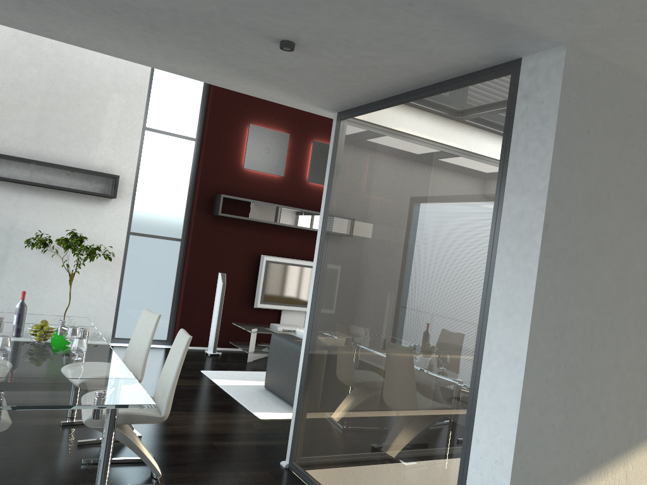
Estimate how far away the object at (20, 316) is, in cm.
399.3
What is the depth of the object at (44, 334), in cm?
389.0
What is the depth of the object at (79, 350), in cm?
358.5
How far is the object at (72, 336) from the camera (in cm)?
393.2
